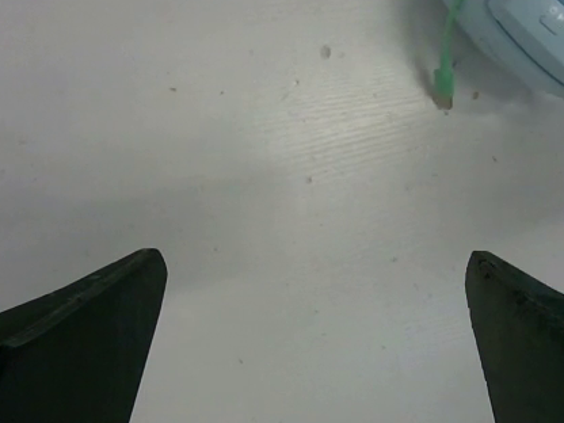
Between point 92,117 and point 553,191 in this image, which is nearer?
point 92,117

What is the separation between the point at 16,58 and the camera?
0.310 meters

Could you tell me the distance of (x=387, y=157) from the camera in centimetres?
34.7

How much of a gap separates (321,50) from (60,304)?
26.3cm

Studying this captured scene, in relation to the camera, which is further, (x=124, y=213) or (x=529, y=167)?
(x=529, y=167)

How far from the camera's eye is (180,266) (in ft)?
1.121

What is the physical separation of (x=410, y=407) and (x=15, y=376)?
34.1 cm

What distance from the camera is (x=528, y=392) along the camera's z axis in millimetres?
98

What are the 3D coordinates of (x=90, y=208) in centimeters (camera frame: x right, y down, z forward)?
(-11.6, -0.3, 32.9)

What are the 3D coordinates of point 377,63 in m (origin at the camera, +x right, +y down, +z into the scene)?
(0.061, -0.097, 0.337)

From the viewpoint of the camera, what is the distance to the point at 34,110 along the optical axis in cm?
31.6

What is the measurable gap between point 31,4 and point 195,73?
97 millimetres

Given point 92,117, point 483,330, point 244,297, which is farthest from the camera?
point 244,297

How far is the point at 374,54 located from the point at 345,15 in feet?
0.102

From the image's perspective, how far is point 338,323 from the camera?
36.1 centimetres

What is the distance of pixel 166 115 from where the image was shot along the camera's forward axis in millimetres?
326

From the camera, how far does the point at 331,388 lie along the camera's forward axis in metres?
0.368
